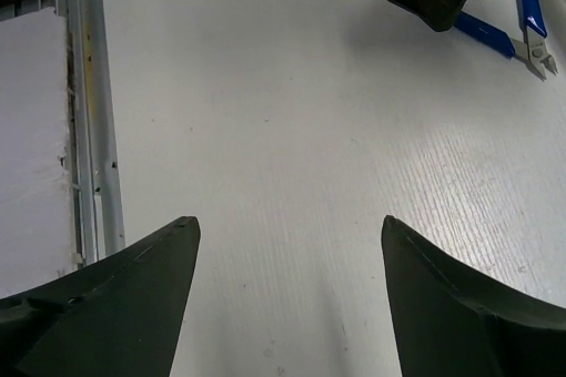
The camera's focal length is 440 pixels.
left or right for the blue pliers at pixel (533, 52)
=> right
Along the tool's pointing axis, how far past the tip is the blue pliers at pixel (533, 52)?
=> 0.202 m
